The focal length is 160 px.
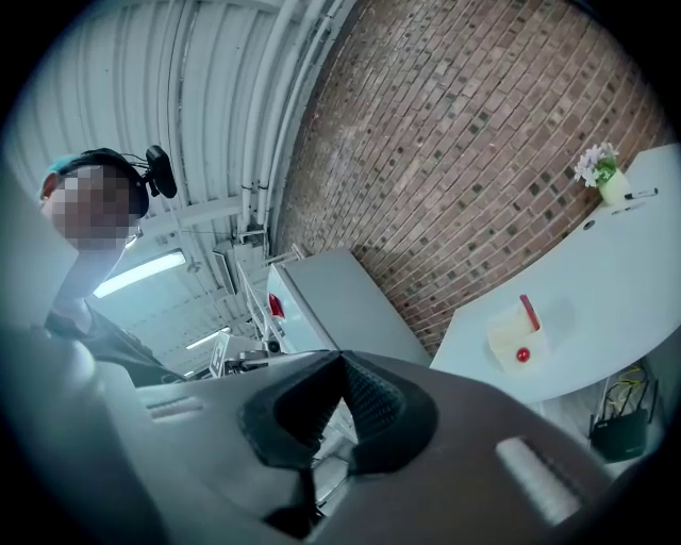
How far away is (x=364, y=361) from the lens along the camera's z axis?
0.093m

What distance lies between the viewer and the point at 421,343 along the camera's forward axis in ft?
3.301

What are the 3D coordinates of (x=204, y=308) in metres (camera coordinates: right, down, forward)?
(-2.875, 0.773, 2.784)

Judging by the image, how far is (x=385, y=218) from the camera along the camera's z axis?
0.907 m

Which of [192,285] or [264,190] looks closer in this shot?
[264,190]

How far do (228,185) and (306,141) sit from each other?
104.7cm

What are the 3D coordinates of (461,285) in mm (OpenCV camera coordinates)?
(621, 72, 712)

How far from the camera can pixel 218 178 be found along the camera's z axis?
4.335 ft

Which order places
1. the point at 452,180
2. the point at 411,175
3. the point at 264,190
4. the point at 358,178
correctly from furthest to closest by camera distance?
the point at 264,190, the point at 358,178, the point at 411,175, the point at 452,180

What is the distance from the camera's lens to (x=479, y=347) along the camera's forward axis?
38.8 centimetres

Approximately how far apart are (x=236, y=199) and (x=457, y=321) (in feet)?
7.365

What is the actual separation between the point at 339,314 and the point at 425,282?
0.516m

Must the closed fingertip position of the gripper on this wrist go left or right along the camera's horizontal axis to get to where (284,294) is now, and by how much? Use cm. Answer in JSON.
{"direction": "left", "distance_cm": 27.7}

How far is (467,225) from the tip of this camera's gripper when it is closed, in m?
0.814

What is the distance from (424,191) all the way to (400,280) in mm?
537

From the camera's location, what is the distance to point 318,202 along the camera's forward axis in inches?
50.35

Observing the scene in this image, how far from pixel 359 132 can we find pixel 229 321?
483.2cm

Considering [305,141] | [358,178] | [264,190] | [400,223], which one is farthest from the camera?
[264,190]

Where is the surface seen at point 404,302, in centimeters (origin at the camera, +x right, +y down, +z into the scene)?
(42.5, 20.5, 100.8)

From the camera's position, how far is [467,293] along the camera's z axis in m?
0.695

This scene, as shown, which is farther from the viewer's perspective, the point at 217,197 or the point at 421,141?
the point at 217,197

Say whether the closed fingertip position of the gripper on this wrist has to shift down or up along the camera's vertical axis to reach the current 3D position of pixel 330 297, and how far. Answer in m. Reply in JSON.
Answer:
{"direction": "down", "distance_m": 0.083}

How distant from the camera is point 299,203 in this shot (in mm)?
1483

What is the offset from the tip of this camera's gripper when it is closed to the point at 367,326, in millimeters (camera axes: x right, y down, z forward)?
(156, 244, 737)

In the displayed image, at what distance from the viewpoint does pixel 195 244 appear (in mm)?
1712

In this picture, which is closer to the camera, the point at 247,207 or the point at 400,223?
the point at 400,223

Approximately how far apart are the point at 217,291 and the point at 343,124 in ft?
11.134
